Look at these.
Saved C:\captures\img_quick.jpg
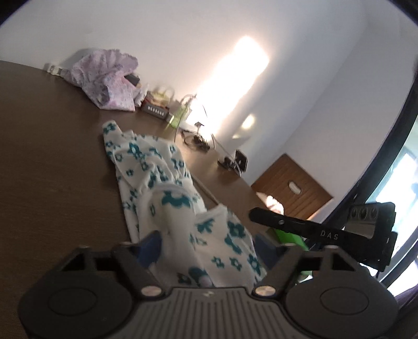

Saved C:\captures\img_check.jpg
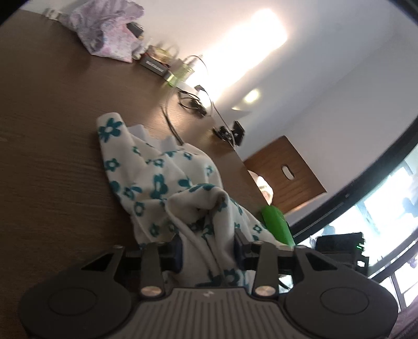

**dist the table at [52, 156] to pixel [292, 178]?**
95.9 centimetres.

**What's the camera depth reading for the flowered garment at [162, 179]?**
16.9 centimetres.

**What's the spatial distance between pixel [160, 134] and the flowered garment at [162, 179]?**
17.0 centimetres.

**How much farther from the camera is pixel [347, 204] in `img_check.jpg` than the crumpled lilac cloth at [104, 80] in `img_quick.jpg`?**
59.4 centimetres.

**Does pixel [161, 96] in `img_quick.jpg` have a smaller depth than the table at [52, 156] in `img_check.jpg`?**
No.

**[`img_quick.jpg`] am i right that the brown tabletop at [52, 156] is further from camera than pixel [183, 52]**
No.

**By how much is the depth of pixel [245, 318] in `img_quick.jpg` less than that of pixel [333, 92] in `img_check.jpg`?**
100.6 centimetres.

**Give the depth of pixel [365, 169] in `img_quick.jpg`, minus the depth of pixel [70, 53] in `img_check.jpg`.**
70.4 centimetres.

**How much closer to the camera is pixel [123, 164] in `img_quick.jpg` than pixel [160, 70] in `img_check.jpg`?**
28.9 centimetres.

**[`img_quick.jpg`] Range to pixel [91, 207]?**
18.6 centimetres.

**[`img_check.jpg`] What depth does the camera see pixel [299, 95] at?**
103.3 centimetres.

